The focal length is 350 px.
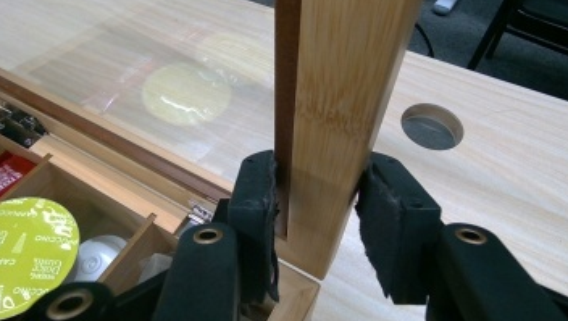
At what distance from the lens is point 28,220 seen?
0.159 m

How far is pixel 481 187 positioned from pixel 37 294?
10.63 inches

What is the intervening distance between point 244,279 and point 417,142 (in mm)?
237

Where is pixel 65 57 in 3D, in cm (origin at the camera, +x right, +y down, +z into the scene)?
(-21.2, -10.0, 33.8)

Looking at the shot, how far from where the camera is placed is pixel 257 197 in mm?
77

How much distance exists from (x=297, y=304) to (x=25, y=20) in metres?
0.422

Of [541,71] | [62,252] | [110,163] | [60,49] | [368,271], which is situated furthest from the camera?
[541,71]

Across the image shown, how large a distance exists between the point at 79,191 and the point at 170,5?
279mm

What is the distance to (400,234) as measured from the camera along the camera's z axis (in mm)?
74

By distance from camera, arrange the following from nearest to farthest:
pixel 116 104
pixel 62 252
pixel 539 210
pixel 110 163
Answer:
pixel 62 252 < pixel 110 163 < pixel 539 210 < pixel 116 104

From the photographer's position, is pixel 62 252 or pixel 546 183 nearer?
pixel 62 252

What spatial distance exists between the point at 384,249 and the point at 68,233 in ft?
0.475

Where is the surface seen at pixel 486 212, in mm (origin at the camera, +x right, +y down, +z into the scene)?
(140, 36, 241)

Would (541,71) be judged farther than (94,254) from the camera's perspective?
Yes

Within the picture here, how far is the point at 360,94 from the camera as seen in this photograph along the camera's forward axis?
70mm

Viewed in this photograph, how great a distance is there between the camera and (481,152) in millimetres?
271

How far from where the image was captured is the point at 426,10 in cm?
146.8

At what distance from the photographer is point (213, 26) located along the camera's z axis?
1.197ft

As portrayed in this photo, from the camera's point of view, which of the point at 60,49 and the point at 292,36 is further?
the point at 60,49

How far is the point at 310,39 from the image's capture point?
66 millimetres

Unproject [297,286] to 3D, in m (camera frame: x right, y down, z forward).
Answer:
(0.005, 0.050, 0.139)

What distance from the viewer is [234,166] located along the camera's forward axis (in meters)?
0.264

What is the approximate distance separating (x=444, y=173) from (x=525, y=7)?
769 mm
